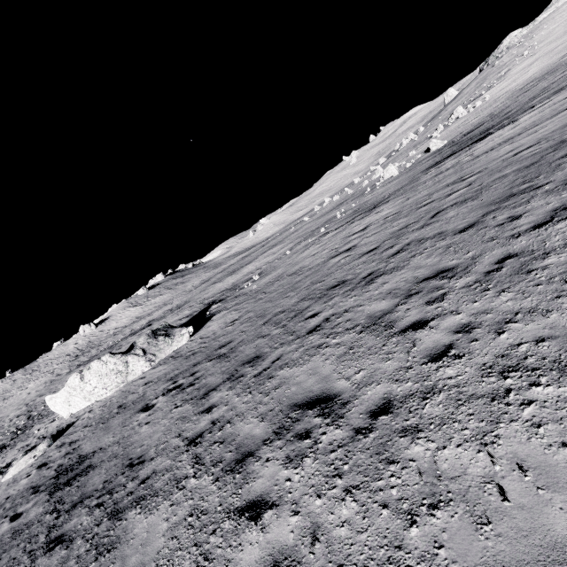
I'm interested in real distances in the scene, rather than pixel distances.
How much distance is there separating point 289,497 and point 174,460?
12.8 feet

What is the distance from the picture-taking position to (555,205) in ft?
20.9

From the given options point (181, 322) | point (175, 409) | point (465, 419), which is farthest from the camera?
point (181, 322)

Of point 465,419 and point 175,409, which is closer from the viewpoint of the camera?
point 465,419

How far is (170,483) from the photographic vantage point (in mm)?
5848

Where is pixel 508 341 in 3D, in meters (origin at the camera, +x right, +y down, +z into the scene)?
(3.17, 0.82, 3.99)

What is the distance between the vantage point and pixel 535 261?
511cm

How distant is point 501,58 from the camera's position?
182 feet

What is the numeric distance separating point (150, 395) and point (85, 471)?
12.2 feet

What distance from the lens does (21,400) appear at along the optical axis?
45938 millimetres

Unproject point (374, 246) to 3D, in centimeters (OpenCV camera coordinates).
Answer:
(390, -158, 1217)

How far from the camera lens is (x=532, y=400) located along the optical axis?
10.3 feet

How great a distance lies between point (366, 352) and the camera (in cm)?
577

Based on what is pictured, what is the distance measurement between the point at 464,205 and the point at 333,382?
8376 mm

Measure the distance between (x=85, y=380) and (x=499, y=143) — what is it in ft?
89.8

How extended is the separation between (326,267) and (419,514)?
11755 mm

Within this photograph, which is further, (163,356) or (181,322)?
(181,322)

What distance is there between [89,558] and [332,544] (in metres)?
5.17

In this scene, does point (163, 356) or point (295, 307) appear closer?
point (295, 307)

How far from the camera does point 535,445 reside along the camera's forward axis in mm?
2789

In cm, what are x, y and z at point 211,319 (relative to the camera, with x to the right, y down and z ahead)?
(-546, 271, 2142)

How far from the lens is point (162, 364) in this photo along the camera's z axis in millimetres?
16828

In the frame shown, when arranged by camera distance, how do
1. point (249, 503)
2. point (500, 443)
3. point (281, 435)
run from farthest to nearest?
point (281, 435) > point (249, 503) > point (500, 443)
